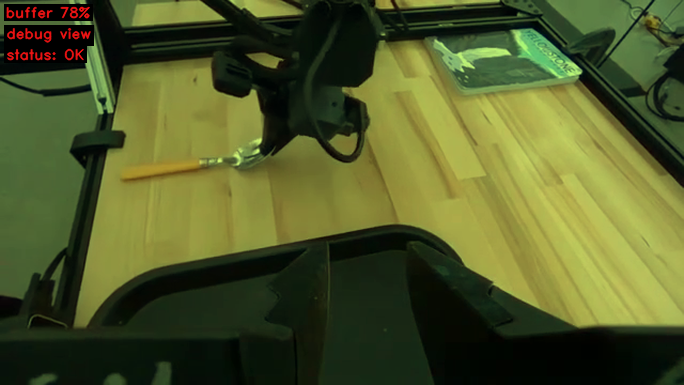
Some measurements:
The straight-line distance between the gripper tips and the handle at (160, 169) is 38.9 cm.
